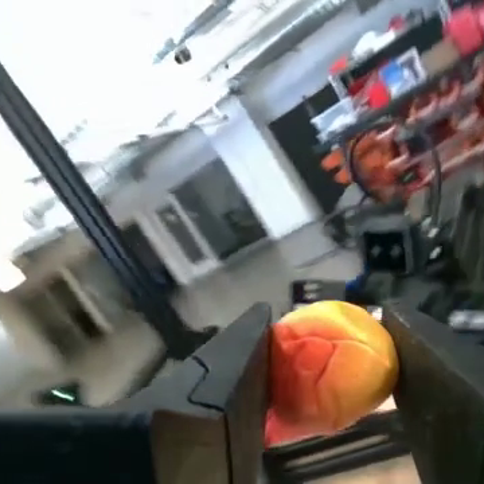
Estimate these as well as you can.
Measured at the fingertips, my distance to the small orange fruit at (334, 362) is 2.4 cm.
